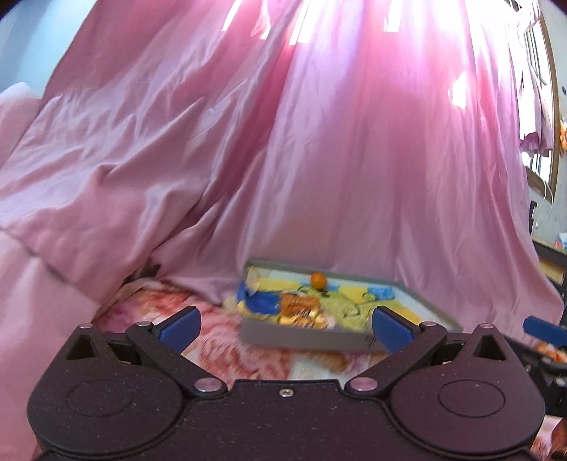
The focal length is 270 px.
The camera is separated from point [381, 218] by 57.3 cm.
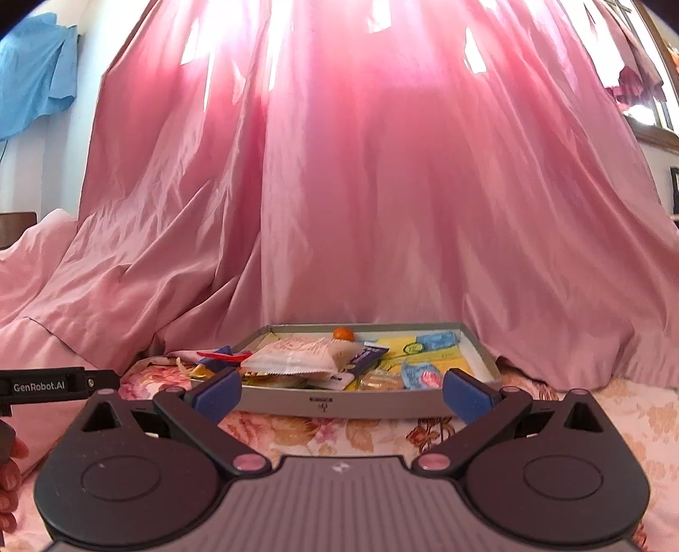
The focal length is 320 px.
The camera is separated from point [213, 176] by 63.4 cm.
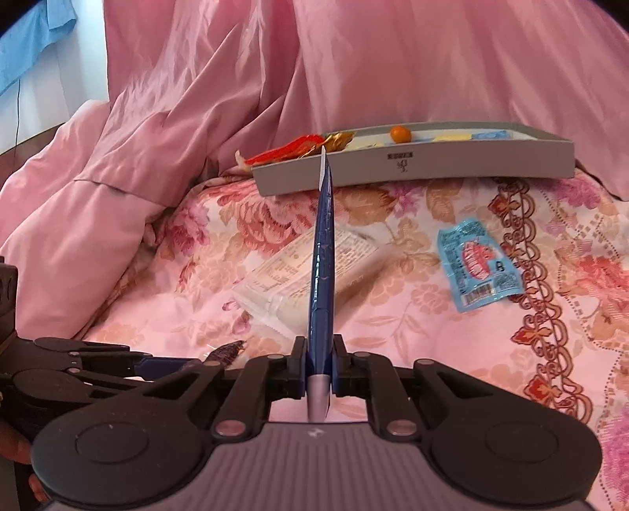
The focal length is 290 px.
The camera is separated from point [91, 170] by 32.7 cm.
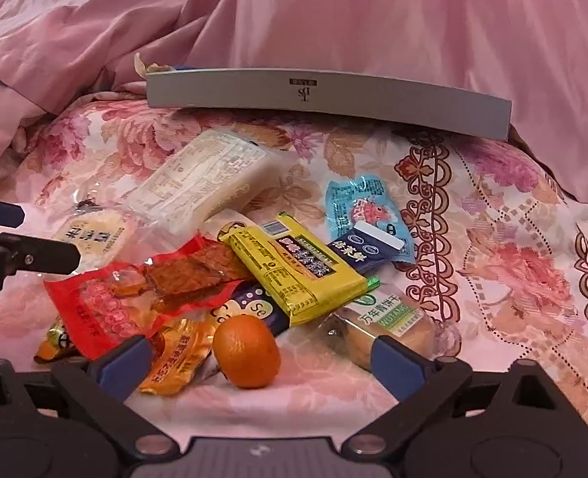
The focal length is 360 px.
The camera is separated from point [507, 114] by 24.9 cm.
